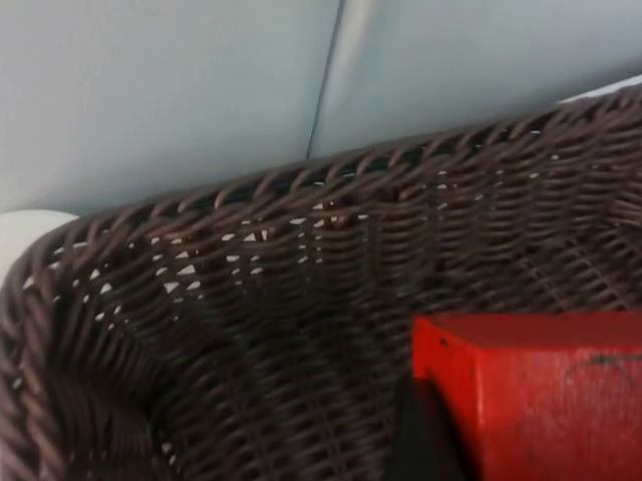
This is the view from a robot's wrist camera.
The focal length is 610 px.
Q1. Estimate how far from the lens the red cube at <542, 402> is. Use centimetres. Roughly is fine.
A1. Close to 9 cm.

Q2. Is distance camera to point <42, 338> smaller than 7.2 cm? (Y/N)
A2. N

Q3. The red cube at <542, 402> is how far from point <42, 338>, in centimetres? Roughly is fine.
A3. It comes to 13 cm.

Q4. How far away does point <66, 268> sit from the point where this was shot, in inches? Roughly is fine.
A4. About 7 in.

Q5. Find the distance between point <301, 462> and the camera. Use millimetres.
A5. Point <301, 462> sits about 211 mm away.

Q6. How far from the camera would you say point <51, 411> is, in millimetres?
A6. Roughly 155 mm.

